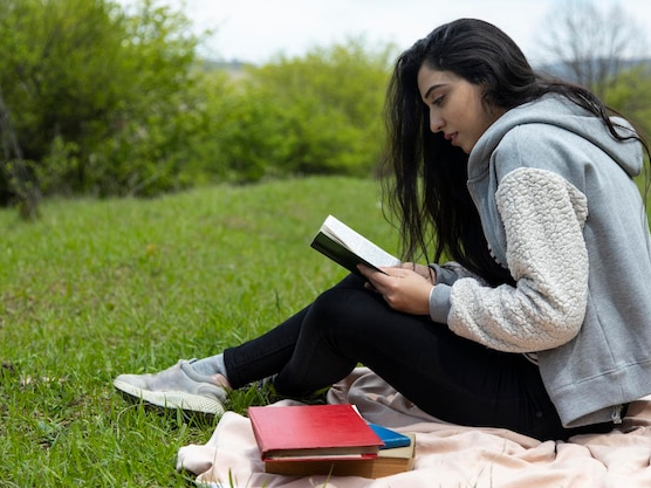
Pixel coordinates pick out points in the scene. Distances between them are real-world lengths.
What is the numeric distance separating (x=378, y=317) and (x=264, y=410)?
0.45m

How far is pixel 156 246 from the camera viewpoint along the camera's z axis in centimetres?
658

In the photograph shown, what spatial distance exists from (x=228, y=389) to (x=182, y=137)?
40.5ft

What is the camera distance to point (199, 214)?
8310 millimetres

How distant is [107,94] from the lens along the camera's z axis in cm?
1280

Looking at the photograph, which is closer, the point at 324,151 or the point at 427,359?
the point at 427,359

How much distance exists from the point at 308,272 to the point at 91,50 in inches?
307

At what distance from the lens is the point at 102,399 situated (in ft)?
10.6

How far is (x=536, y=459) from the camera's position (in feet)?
8.18

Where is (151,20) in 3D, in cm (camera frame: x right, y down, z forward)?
(-286, -368, 1412)

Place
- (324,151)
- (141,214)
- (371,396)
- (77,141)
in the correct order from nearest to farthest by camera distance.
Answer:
(371,396) < (141,214) < (77,141) < (324,151)

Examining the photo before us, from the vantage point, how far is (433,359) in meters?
2.59

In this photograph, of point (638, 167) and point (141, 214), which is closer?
point (638, 167)

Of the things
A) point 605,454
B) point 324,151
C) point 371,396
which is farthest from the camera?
point 324,151

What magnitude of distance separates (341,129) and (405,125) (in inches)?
910

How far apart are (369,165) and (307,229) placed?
26.9m

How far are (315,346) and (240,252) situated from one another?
4.04 metres

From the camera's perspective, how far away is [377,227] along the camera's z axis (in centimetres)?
840

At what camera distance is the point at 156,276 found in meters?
5.74

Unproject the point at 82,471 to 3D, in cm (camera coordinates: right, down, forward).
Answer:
(-72, 67, 253)

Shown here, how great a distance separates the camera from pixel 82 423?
297cm

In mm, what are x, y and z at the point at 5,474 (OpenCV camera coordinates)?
(-946, 682, 2543)

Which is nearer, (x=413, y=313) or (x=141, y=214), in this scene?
(x=413, y=313)
